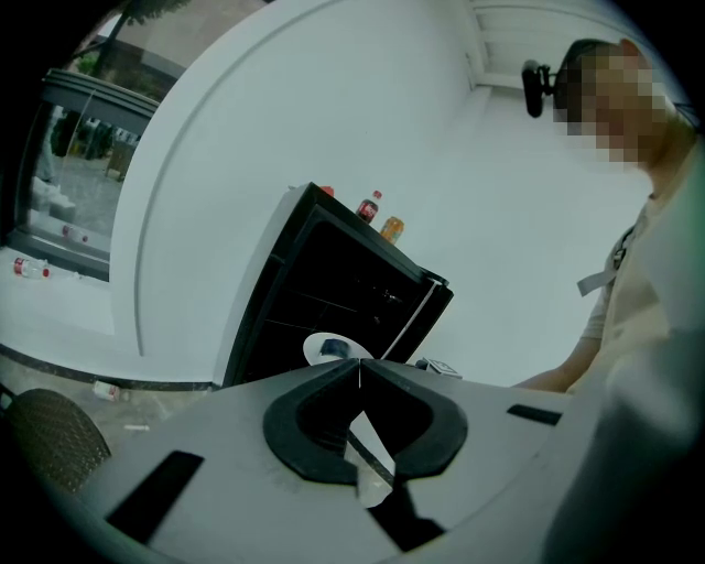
nearer item, the spot at pixel column 350, row 153 vs the spot at pixel column 488, row 304: spot at pixel column 350, row 153
the spot at pixel column 498, row 303 depth from viewpoint (cm): 56.0
extra depth of the spot at pixel column 424, row 144 over the spot at pixel column 377, row 199 (cm): 10.7
more distant of the spot at pixel column 500, row 344 / the spot at pixel column 253, row 170: spot at pixel column 500, row 344
Euclidean distance the spot at pixel column 488, row 304 to the spot at pixel column 424, row 144 (cm): 77.7
